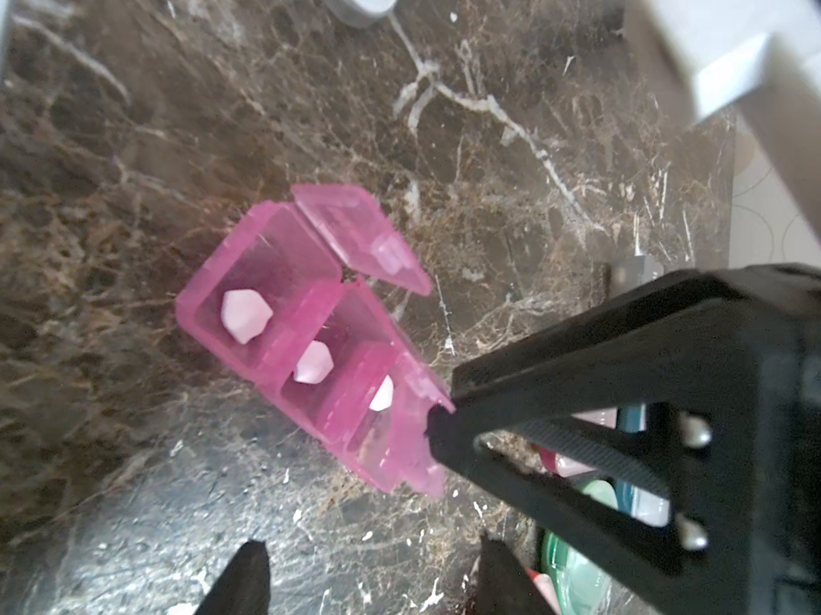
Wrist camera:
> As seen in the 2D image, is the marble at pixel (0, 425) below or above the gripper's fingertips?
above
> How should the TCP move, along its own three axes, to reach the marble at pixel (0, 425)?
left by 8.0 cm, then up by 2.6 cm, then forward by 1.2 cm
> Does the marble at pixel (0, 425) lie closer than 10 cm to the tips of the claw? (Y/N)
Y
